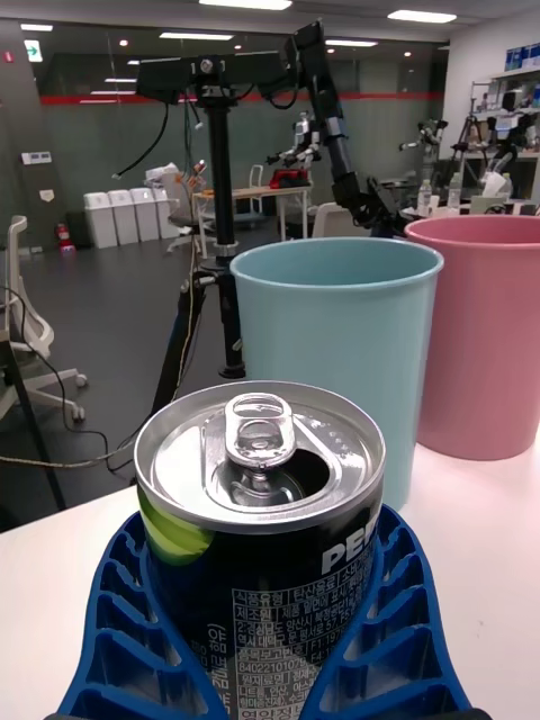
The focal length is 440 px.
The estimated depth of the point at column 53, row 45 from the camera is 5.25 meters.
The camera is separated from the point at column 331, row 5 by 5.69 meters.
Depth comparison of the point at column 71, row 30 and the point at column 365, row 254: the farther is the point at column 71, row 30.
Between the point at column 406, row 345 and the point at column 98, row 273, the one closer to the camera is the point at column 406, row 345.
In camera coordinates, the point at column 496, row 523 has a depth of 0.38 meters.
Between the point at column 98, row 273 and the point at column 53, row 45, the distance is 2.92 meters.
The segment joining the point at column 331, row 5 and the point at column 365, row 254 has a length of 7.01 meters.
